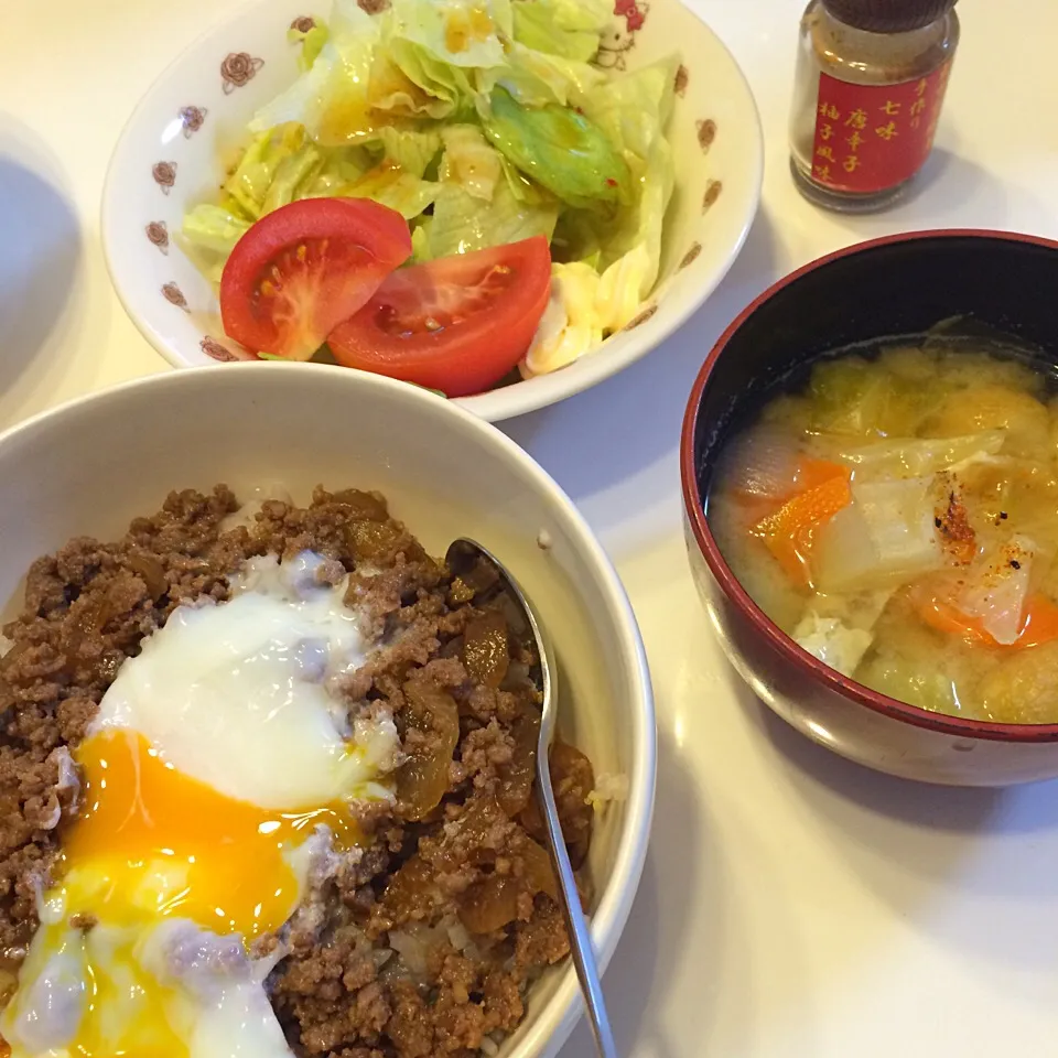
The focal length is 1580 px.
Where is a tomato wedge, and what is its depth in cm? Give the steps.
Location: (451, 320)
Endpoints: (338, 362), (550, 280)
Span in the image = √((550 − 338)² + (362 − 280)²) = 227 px
Real span ≈ 5.6 cm
Depth = focal length × real span ÷ span in the image = 1580 × 5.6 ÷ 227 = 39.0 cm
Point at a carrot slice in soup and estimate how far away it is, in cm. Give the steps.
Location: (805, 516)
Endpoints: (779, 563), (835, 463)
Span in the image = √((835 − 779)² + (563 − 463)²) = 115 px
Real span ≈ 2.5 cm
Depth = focal length × real span ÷ span in the image = 1580 × 2.5 ÷ 115 = 34.3 cm
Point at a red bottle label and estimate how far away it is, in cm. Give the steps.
Location: (875, 131)
Endpoints: (812, 169), (947, 86)
Span in the image = √((947 − 812)² + (169 − 86)²) = 158 px
Real span ≈ 4.0 cm
Depth = focal length × real span ÷ span in the image = 1580 × 4.0 ÷ 158 = 40.0 cm
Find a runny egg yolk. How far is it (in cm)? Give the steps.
Location: (181, 845)
Endpoints: (77, 819), (353, 843)
Span in the image = √((353 − 77)² + (843 − 819)²) = 277 px
Real span ≈ 5.4 cm
Depth = focal length × real span ÷ span in the image = 1580 × 5.4 ÷ 277 = 30.8 cm
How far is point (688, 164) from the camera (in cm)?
41.0
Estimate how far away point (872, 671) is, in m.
0.32
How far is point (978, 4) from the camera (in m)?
0.45
